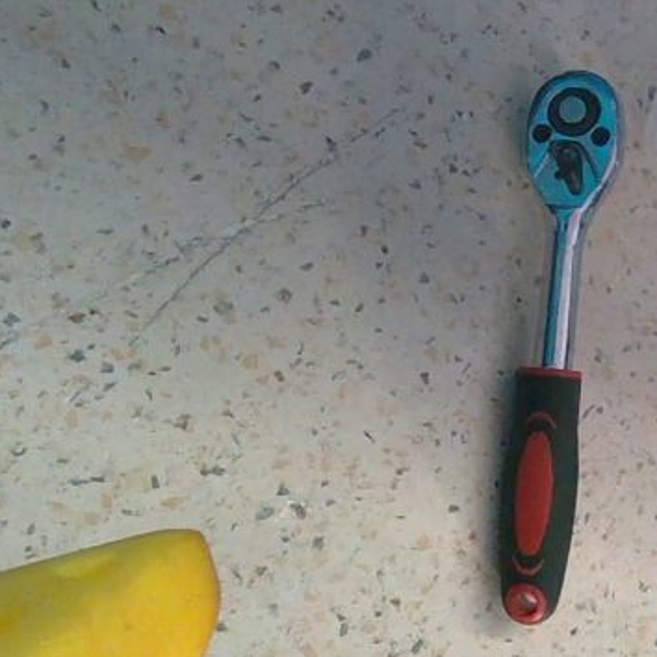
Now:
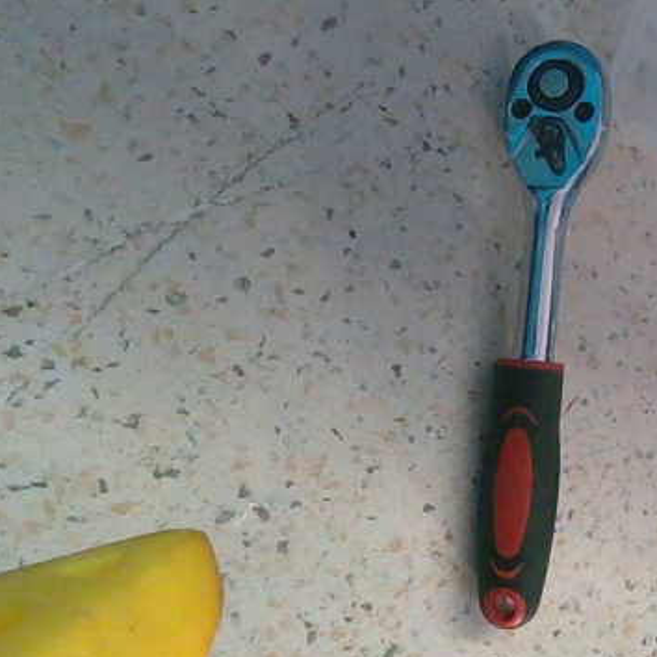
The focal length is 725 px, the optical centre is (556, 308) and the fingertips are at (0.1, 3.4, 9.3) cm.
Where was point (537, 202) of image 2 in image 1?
[557, 220]
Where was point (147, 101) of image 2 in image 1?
[200, 126]
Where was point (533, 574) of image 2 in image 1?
[553, 571]
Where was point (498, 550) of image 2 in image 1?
[520, 548]
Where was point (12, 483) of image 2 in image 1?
[73, 477]
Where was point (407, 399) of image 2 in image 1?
[434, 405]
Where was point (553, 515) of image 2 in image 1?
[572, 517]
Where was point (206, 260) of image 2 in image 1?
[251, 273]
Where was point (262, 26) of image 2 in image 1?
[304, 58]
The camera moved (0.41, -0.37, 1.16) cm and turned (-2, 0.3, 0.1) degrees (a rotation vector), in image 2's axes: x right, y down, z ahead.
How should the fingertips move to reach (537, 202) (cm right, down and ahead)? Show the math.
Match in image 1: (557, 220)
Lens distortion: small
Without the rotation = (557, 220) rotated by (2, -0.3, -0.1) degrees = (553, 194)
Shift in x = 553 - 537 = 16 px
Pixels from centre = 553 - 556 = -3 px
Depth = (focal length * move right - pixels from centre * move ahead) / shift = (725 * 0.41 - (-3) * 1.16) / 16 = (297.25 - (-3.48)) / 16 = 300.73 / 16 = 18.8 cm
Right of the camera = (x - centre x) * depth / focal length = (537 - 556) * 18.8 / 725 = -0.5 cm
Down from the camera = (y - centre y) * depth / focal length = (202 - 308) * 18.8 / 725 = -2.7 cm
From the fingertips = (right, down, depth) - fingertips = (-0.5, -2.7, 18.8) - (0.1, 3.4, 9.3) = (-0.6, -6.1, 9.5) cm
Between the fingers? no
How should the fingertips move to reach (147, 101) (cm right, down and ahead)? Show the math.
Match in image 1: (200, 126)
Lens distortion: small
Without the rotation = (200, 126) rotated by (2, -0.3, -0.1) degrees = (192, 99)
Shift in x = 192 - 147 = 45 px
Pixels from centre = 192 - 556 = -364 px
Depth = (focal length * move right - pixels from centre * move ahead) / shift = (725 * 0.41 - (-364) * 1.16) / 45 = (297.25 - (-422.24)) / 45 = 719.49 / 45 = 16.0 cm
Right of the camera = (x - centre x) * depth / focal length = (147 - 556) * 16.0 / 725 = -9.0 cm
Down from the camera = (y - centre y) * depth / focal length = (101 - 308) * 16.0 / 725 = -4.6 cm
From the fingertips = (right, down, depth) - fingertips = (-9.0, -4.6, 16.0) - (0.1, 3.4, 9.3) = (-9.1, -8.0, 6.7) cm
Between the fingers? no
